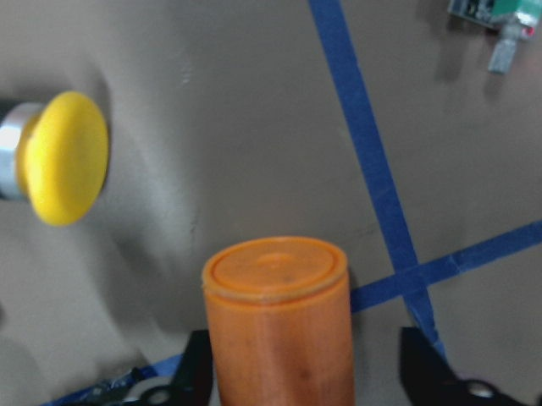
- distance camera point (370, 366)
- 16.5 centimeters
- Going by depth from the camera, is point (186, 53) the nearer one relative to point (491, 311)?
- yes
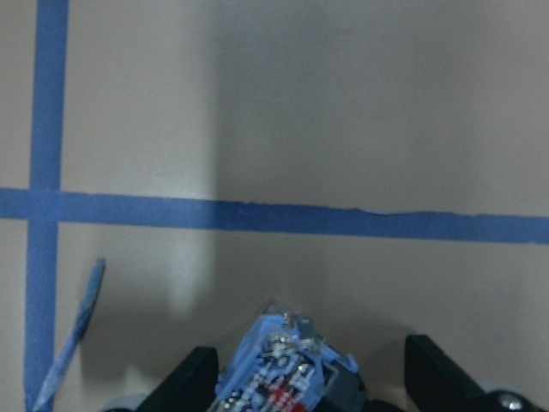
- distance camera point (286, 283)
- 15.1 centimeters
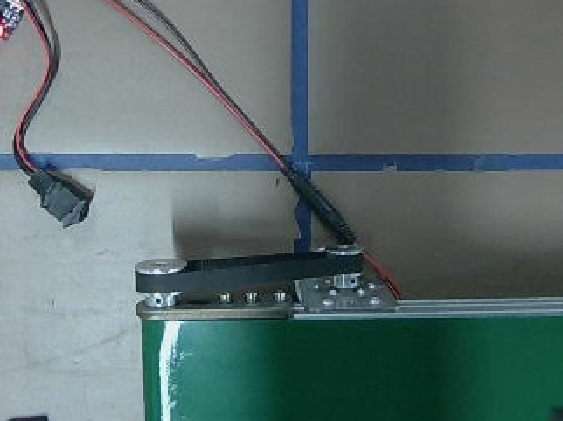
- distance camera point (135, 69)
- 47.3 centimeters
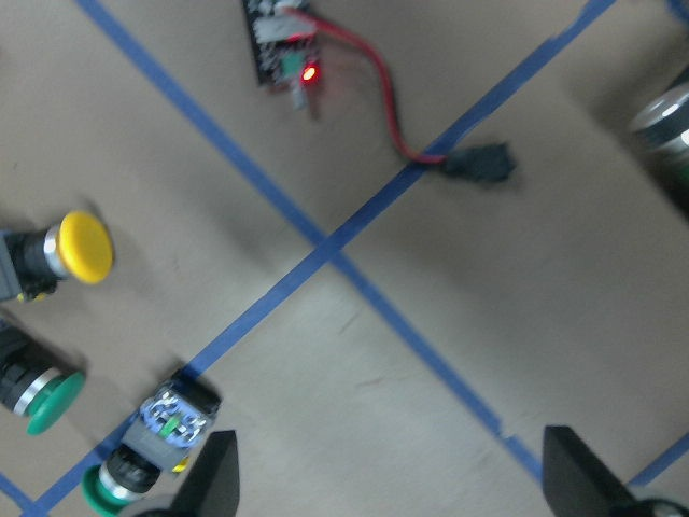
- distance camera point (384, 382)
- 29.8 centimeters
